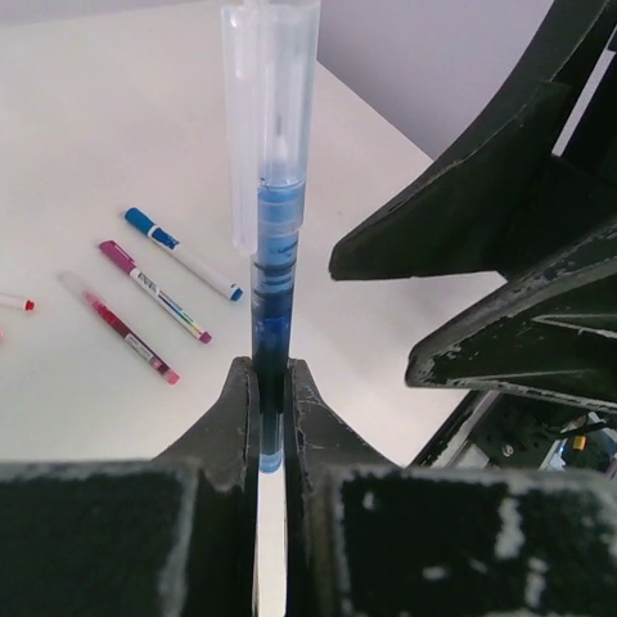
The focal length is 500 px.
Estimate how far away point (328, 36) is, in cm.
84.5
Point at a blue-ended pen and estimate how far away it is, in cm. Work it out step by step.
Position in the image: (135, 217)
Opposite edges: (127, 211), (239, 297)
Apparent size = sqrt((239 - 127)^2 + (297 - 211)^2) = 141 px
Real size: about 14.4 cm
Distance from the camera = focal length * real size / apparent size = 500 * 14.4 / 141 = 51.1 cm
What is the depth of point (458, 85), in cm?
74.0
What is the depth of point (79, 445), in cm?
37.9
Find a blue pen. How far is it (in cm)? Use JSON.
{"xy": [275, 167], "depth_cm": 10.0}
